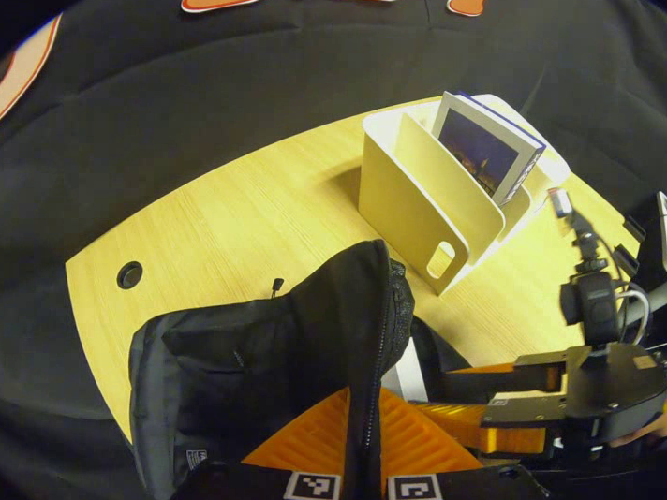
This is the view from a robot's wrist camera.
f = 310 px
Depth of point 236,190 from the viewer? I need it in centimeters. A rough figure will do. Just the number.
54
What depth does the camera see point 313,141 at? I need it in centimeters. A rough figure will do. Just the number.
62
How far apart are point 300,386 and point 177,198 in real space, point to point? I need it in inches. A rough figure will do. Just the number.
18
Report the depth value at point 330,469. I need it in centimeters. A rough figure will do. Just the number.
7
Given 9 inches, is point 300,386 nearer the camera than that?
No
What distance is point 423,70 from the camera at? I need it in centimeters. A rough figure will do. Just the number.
57
